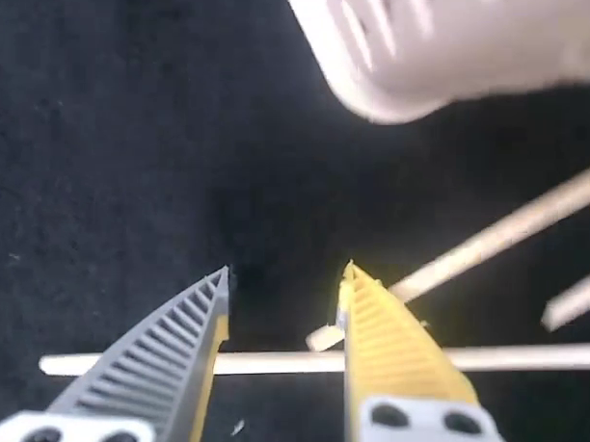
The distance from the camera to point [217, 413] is 14 centimeters.
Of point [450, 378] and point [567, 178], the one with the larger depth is point [567, 178].
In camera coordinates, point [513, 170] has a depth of 13 centimeters.
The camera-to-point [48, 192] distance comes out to 13 centimeters.
